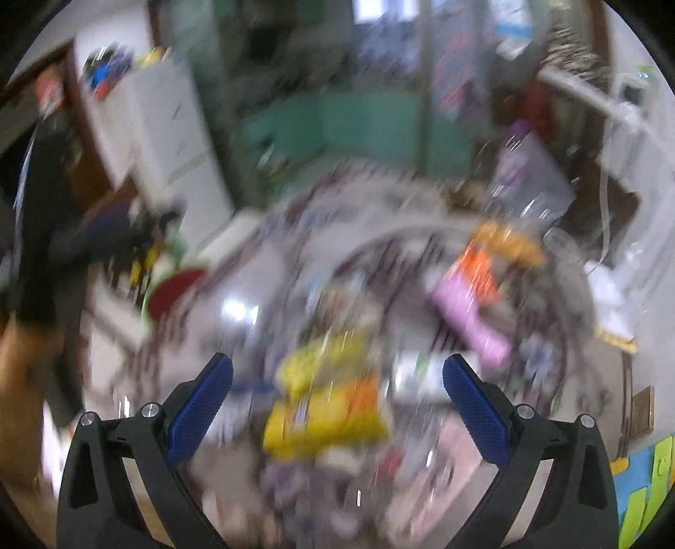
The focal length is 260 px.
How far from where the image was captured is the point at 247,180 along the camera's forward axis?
1.82 m

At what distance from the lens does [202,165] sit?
1.54m

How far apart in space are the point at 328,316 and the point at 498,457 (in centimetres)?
25.8

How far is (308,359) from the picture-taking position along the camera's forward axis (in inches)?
11.90

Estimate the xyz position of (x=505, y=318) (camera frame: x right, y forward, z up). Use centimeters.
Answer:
(27.4, 36.0, -5.6)

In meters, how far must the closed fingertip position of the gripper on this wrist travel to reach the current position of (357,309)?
0.17

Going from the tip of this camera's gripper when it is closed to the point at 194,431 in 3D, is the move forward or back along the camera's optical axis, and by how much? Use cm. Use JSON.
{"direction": "back", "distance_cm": 5.8}

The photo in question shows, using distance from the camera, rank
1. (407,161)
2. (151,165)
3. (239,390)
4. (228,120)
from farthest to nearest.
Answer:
(407,161)
(228,120)
(151,165)
(239,390)

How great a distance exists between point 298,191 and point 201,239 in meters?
0.93

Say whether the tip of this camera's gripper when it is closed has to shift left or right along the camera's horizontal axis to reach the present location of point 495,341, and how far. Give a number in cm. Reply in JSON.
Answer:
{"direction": "right", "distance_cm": 20.3}

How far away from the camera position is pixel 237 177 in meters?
1.84

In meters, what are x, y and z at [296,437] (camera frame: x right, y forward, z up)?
(-0.041, 0.218, -0.149)

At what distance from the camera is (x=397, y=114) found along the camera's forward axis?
6.920 ft

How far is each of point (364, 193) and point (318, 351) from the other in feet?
1.51

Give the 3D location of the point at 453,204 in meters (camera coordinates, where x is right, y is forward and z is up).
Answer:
(0.263, 0.533, 0.184)

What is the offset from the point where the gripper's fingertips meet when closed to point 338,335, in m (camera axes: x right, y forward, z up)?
(-0.001, 0.187, -0.027)

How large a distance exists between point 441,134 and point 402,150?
0.47m

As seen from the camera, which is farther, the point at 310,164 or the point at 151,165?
the point at 310,164

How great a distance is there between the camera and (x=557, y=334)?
0.32m

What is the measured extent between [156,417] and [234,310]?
1.234 feet

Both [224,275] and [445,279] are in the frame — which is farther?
[224,275]

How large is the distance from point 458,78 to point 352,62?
97.45 inches

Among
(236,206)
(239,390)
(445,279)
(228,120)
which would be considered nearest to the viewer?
(239,390)

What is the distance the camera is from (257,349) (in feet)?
1.20

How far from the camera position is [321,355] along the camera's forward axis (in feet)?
0.99

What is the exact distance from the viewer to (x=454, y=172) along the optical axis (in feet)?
3.57

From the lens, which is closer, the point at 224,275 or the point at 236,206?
the point at 224,275
